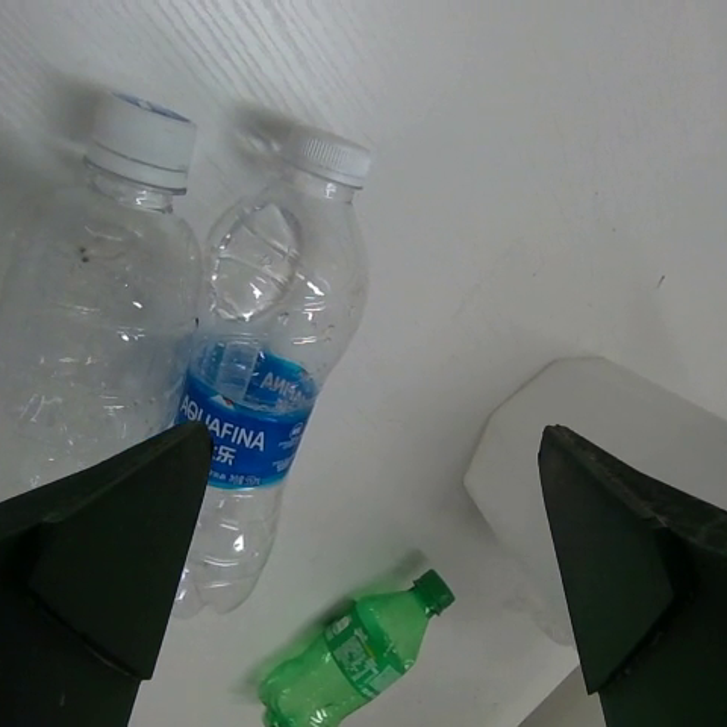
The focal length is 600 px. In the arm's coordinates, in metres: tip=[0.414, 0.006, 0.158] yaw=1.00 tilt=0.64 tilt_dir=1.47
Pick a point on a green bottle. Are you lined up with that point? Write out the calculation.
Green bottle: at (362, 652)
Where the gripper would land if lowered straight down: (194, 244)
Offset right in the image ≈ 0.049 m
Offset up in the image ≈ -0.306 m
Image right, in the arm's axes = (cos(yaw), sin(yaw)) = (cos(1.00), sin(1.00)) = (0.540, 0.841)
Image up, in the arm's axes = (-sin(yaw), cos(yaw)) = (-0.841, 0.540)
Move = offset right × image right + offset up × image up = 0.049 × (0.540, 0.841) + (-0.306) × (-0.841, 0.540) = (0.284, -0.124) m
Goal = tip + move = (0.414, 0.006) + (0.284, -0.124) = (0.698, -0.118) m
Distance to move = √(0.284² + (-0.124)²) = 0.310 m
Lined up (within 0.02 m)? 0.310 ≥ 0.02, so no
